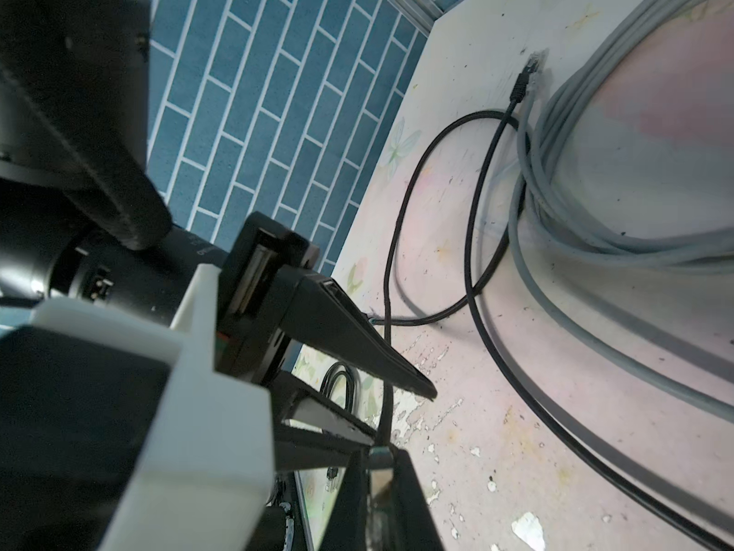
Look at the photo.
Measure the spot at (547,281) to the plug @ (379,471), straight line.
19.6 cm

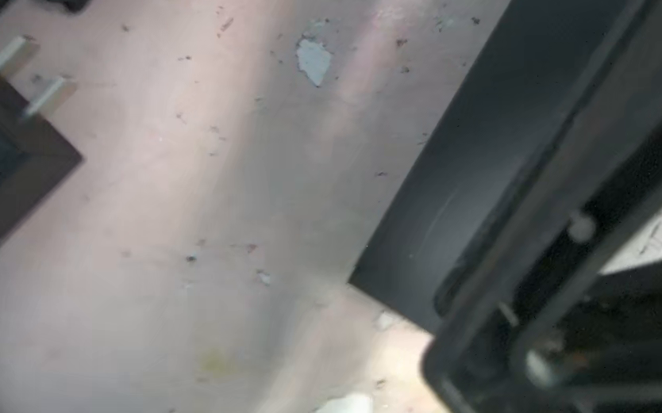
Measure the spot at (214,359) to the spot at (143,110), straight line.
7.0 cm

